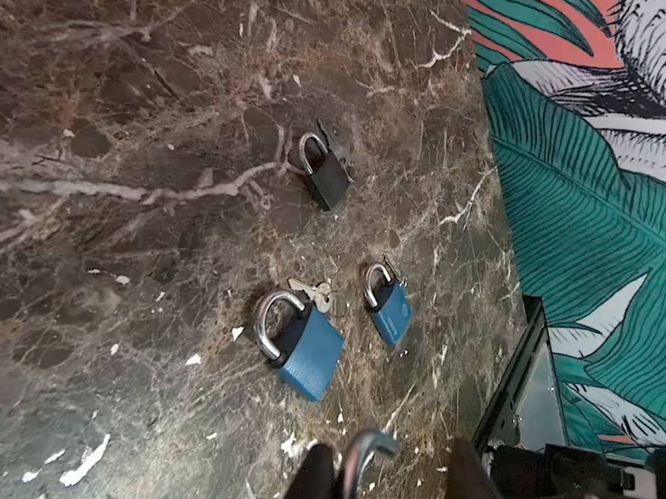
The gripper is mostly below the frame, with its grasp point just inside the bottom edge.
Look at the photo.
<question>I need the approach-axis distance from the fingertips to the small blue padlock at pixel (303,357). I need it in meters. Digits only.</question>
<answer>0.146</answer>
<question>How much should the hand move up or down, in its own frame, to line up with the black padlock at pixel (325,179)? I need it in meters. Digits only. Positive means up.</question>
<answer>-0.034</answer>
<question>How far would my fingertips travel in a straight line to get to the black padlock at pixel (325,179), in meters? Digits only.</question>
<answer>0.233</answer>
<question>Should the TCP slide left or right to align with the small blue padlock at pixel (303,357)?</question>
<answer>left</answer>
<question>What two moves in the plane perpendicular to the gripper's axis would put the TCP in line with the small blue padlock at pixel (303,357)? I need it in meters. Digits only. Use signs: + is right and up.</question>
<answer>(-0.047, -0.110)</answer>
